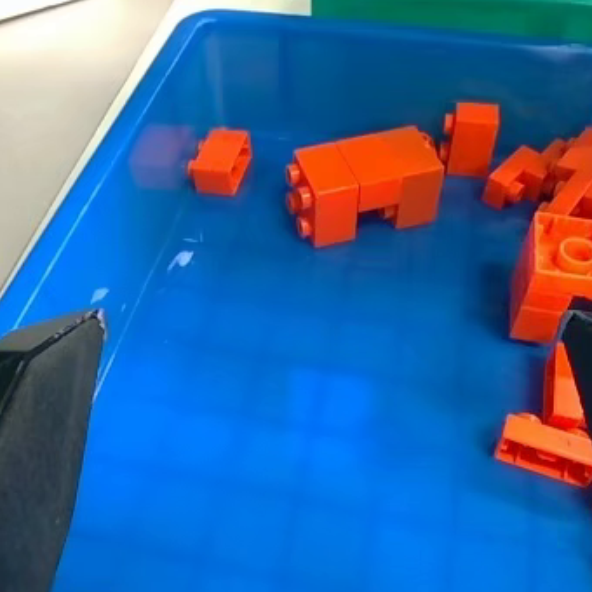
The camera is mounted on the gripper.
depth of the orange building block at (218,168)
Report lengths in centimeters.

About 29.8 cm

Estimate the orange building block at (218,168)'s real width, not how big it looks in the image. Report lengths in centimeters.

About 2.1 cm

